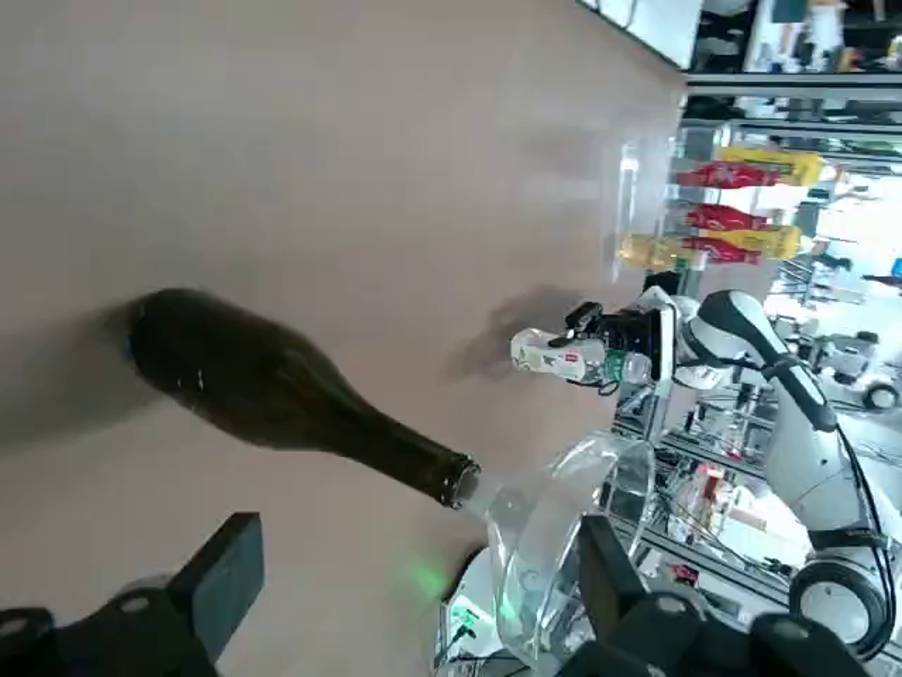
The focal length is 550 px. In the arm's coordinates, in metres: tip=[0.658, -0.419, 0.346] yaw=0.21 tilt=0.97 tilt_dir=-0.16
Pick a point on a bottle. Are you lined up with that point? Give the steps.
Bottle: at (245, 373)
Spot straight below the gripper: (4, 291)
Error right in the picture ≈ 0.081 m
Error up in the picture ≈ -0.053 m
Picture right, in the arm's axes = (cos(yaw), sin(yaw)) = (cos(0.21), sin(0.21)) = (0.978, 0.208)
Picture up, in the arm's axes = (-sin(yaw), cos(yaw)) = (-0.208, 0.978)
Move = error right · picture right + error up · picture up = 0.081 · (0.978, 0.208) + (-0.053) · (-0.208, 0.978) = (0.090, -0.035) m
New position = tip + move = (0.658, -0.419) + (0.090, -0.035) = (0.748, -0.454) m
Length of the move = √(0.090² + (-0.035)²) = 0.097 m
Lined up (within 0.02 m)? 0.097 ≥ 0.02, so no
